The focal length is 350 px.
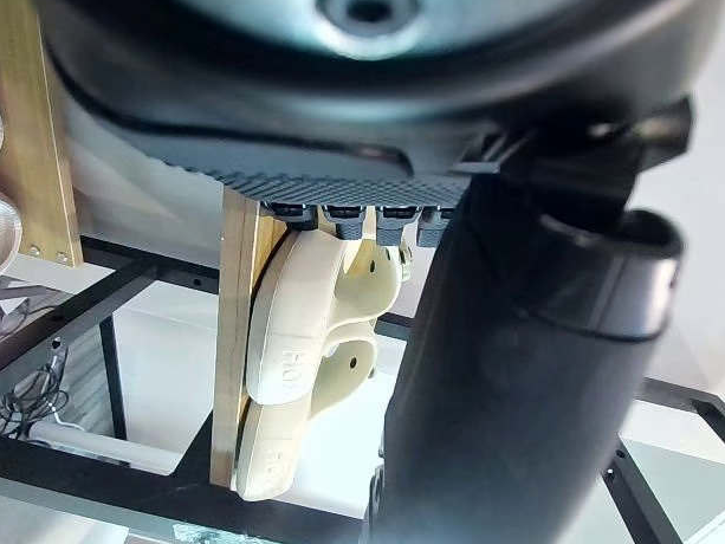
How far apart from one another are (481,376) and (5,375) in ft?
1.232

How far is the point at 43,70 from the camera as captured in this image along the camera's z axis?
0.321m

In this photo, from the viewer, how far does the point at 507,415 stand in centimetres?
5.0

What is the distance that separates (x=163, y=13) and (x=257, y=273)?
102mm

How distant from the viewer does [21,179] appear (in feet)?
1.207

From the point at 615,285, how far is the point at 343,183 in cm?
4.7

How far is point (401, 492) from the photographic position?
6.5 centimetres

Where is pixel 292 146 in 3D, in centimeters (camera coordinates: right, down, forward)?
(-1.1, -1.9, 5.6)

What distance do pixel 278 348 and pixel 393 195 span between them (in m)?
0.099

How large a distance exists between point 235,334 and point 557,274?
0.126 meters

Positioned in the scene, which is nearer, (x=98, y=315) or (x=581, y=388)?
(x=581, y=388)

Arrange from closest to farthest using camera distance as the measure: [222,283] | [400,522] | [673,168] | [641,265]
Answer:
1. [641,265]
2. [400,522]
3. [222,283]
4. [673,168]

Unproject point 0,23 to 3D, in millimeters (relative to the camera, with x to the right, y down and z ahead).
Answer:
(-307, -212, 303)

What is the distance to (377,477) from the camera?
2.91 inches

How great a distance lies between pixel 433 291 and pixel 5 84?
46.0 cm

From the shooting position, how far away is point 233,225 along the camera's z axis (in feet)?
0.399

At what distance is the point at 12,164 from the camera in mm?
362

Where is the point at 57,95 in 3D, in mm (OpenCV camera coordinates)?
(-284, -164, 341)

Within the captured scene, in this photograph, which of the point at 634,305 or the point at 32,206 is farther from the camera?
the point at 32,206

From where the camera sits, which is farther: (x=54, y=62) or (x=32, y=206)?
(x=32, y=206)

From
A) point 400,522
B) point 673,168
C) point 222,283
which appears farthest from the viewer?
point 673,168

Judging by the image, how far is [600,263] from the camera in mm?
43

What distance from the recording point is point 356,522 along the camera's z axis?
0.214 meters
